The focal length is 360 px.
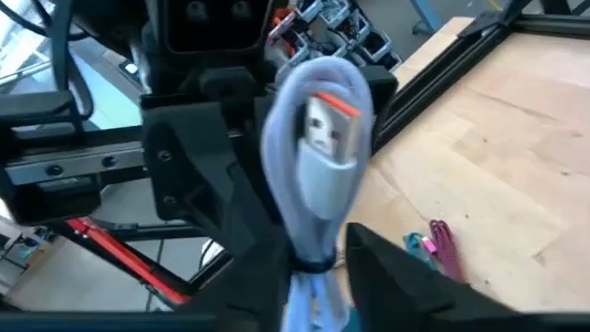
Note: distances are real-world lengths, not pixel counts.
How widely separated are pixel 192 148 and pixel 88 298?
417.8 centimetres

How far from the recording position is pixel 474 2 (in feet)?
8.103

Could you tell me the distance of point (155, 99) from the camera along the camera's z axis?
0.468 feet

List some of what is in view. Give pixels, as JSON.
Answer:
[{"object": "tie", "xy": [311, 265]}, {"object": "bundled pale lilac USB cable", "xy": [318, 141]}]

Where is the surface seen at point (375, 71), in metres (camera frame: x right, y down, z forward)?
(0.041, -0.049, 0.188)

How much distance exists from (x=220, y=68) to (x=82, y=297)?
423.1cm

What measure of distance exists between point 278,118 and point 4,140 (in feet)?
0.371

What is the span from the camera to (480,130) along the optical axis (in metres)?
0.494

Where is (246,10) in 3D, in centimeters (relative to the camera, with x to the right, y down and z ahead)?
(-2.1, -6.6, 15.4)

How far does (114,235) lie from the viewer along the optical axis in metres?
0.567

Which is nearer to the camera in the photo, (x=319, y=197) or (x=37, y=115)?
(x=319, y=197)

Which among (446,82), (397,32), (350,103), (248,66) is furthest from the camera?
(397,32)

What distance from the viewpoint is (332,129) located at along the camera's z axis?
0.299 ft

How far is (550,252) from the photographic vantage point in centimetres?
33.3

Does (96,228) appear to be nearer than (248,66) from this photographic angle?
No

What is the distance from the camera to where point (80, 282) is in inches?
143.38

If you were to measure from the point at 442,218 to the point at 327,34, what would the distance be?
195.1 cm

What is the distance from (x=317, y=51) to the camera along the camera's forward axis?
87.23 inches
